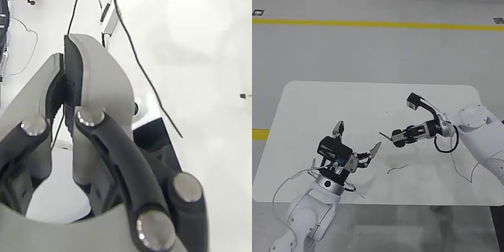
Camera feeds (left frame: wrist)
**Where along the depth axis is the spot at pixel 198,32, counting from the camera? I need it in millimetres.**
304 mm

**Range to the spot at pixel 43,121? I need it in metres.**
0.08 m

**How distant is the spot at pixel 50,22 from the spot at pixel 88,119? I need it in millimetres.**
2681 mm

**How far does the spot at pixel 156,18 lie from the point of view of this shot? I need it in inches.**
14 in

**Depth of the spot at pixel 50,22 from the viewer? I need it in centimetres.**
246 cm

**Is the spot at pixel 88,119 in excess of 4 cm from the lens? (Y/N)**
Y

